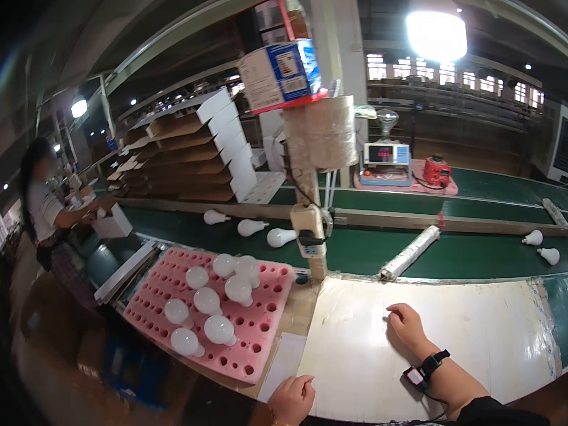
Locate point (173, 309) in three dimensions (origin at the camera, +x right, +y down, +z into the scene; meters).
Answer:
(-0.282, 0.236, 0.455)

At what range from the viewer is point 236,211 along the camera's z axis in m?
0.992

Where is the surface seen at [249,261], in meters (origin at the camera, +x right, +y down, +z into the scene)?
(-0.093, 0.128, 0.566)

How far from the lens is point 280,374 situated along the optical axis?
0.401 m

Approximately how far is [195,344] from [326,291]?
0.371 m

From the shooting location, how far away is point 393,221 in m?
0.708

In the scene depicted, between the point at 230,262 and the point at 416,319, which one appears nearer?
the point at 416,319

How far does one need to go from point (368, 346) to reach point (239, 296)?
334mm

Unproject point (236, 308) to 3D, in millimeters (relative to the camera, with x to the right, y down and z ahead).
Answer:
(-134, 256, 542)

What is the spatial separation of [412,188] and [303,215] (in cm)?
71.7

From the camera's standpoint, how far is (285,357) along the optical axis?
0.436 metres

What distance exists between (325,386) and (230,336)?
9.39 inches

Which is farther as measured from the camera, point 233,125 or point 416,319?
point 233,125

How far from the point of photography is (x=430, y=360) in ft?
0.954

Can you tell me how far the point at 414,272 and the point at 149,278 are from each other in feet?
3.046

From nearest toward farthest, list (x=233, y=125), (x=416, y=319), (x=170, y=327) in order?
1. (x=416, y=319)
2. (x=170, y=327)
3. (x=233, y=125)

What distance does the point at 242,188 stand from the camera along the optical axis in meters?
1.005

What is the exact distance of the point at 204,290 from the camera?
500 mm

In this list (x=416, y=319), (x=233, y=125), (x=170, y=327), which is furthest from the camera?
(x=233, y=125)

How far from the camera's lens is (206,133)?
77.7cm

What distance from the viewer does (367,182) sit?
0.930 m

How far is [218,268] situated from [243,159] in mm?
563

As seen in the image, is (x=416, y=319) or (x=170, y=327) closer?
(x=416, y=319)
